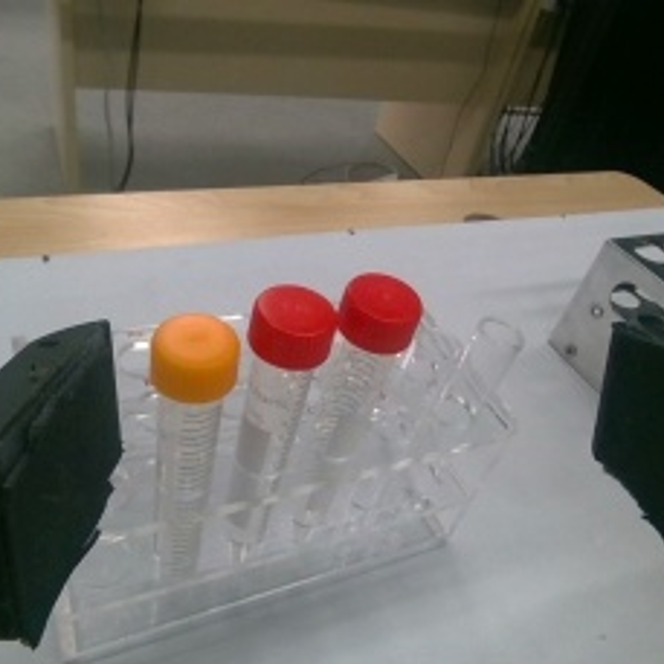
Question: Check whether the red screw cap at (291, 334) measures more than 30 mm from side to side. Answer in JSON.
Answer: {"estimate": false}

Question: Could you tell me how far apart the orange cap at (195, 346) and the red screw cap at (291, 334) really are? [millimetres] Answer in JSON.
Answer: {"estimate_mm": 22}

Question: width check, the orange cap at (195, 346) vs 31 mm: is it wider
Answer in JSON.
Answer: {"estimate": false}

Question: Distance of the red screw cap at (291, 334) from the lens? [millimetres] Answer in JSON.
Answer: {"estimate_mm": 147}

